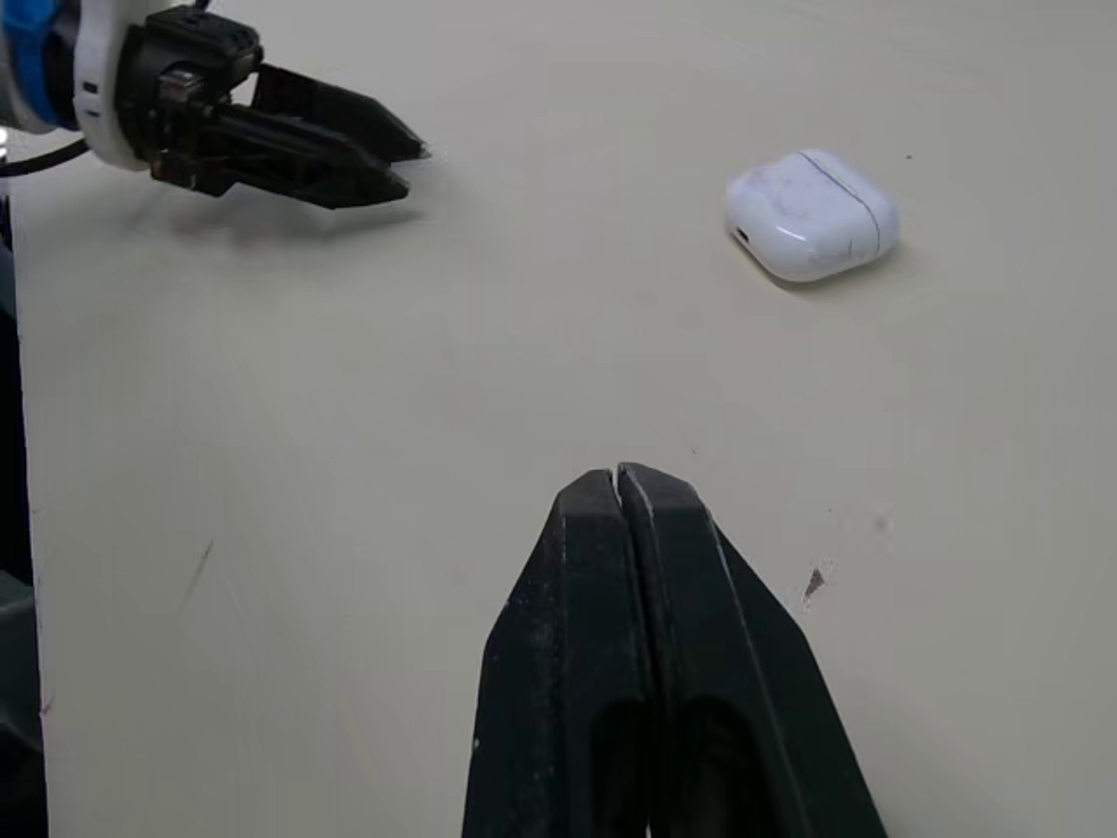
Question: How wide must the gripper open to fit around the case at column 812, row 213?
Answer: 49 millimeters

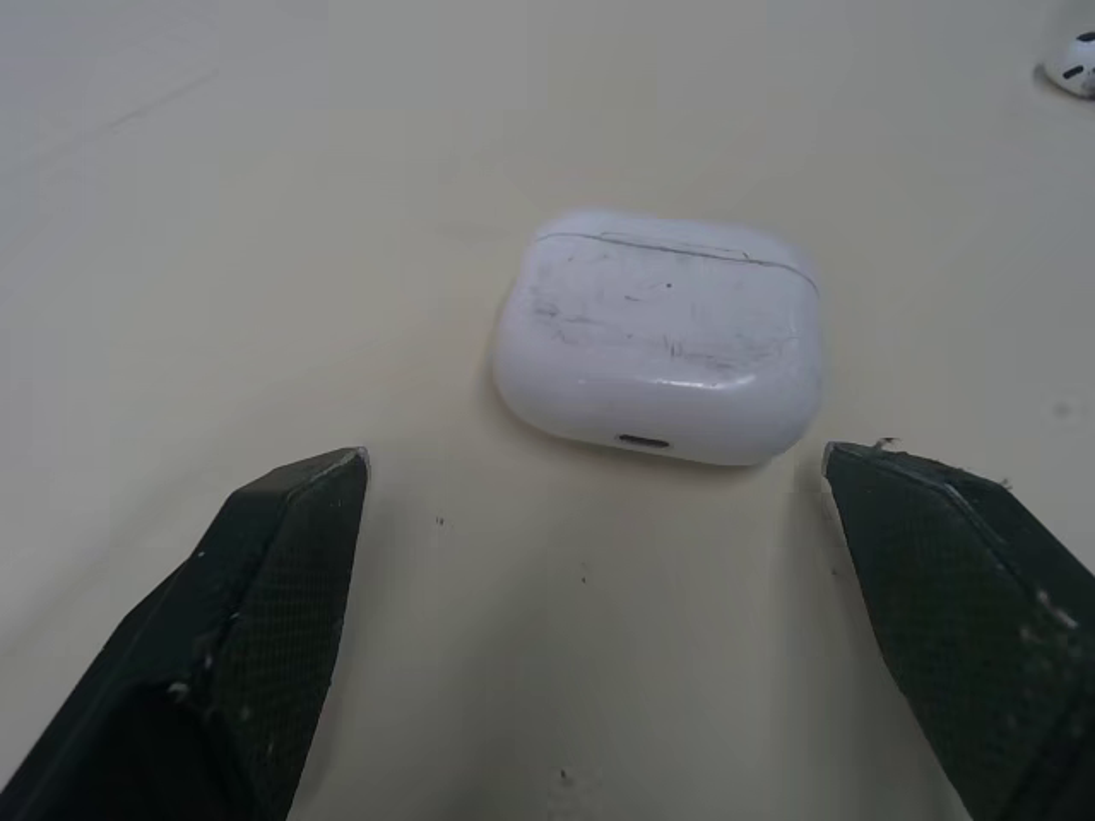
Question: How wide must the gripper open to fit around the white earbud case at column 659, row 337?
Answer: 49 millimeters

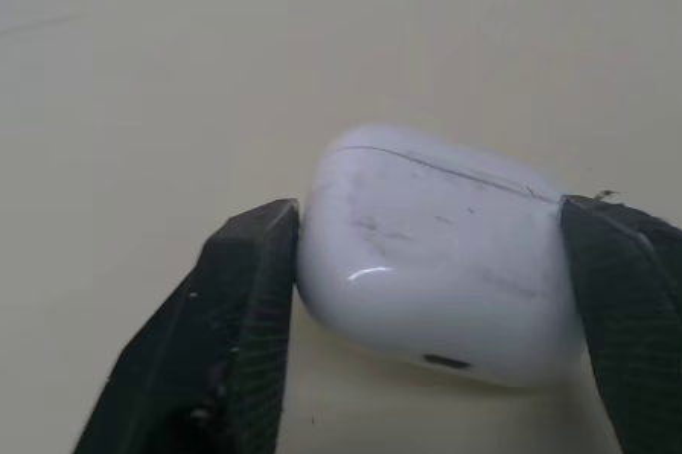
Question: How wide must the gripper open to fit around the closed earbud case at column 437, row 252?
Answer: 43 millimeters

